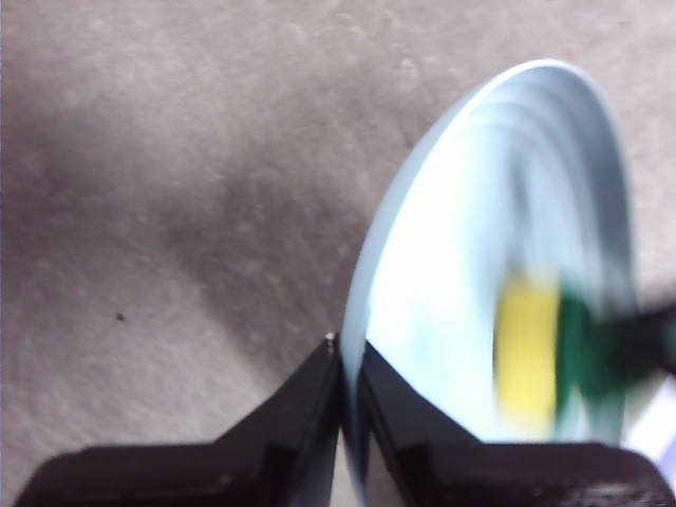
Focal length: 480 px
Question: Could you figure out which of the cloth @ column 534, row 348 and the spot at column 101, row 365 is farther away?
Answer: spot at column 101, row 365

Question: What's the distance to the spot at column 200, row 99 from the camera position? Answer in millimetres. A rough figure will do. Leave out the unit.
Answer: 256

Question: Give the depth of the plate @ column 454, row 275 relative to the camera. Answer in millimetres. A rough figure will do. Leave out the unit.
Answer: 164

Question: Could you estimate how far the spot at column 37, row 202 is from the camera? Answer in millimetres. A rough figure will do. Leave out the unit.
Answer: 215

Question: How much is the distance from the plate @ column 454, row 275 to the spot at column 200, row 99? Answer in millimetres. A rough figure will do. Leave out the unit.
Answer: 172

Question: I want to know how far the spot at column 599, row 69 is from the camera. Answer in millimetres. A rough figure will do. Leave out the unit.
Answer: 402

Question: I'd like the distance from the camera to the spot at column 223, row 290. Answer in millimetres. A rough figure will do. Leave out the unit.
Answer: 238

